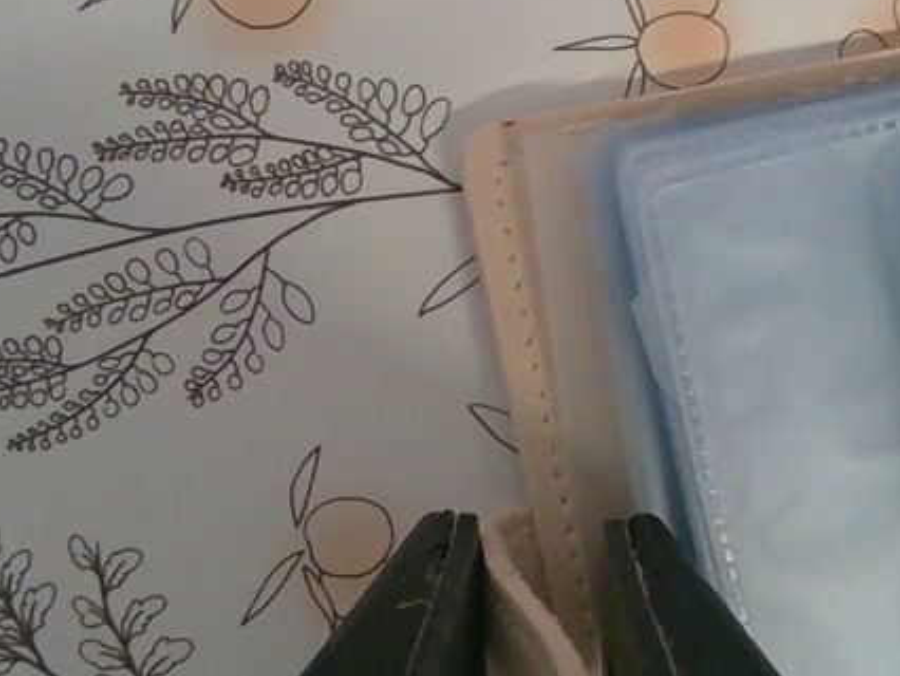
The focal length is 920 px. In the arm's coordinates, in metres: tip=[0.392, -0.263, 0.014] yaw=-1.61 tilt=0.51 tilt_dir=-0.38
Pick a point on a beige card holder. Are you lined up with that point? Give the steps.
Beige card holder: at (571, 379)
Going straight down, the gripper lands at: (545, 564)
Offset right in the image: about 0.004 m
Offset up in the image: about 0.019 m
Image right, in the arm's axes = (cos(yaw), sin(yaw)) = (cos(-1.61), sin(-1.61)) = (-0.039, -0.999)
Image up, in the arm's axes = (-sin(yaw), cos(yaw)) = (0.999, -0.039)
Move = offset right * image right + offset up * image up = 0.004 * (-0.039, -0.999) + 0.019 * (0.999, -0.039) = (0.019, -0.005) m
New position = tip + move = (0.392, -0.263) + (0.019, -0.005) = (0.411, -0.268) m
Length of the move = sqrt(0.019^2 + (-0.005)^2) = 0.01965 m
Lined up (within 0.02 m)? 0.01965 < 0.02, so yes
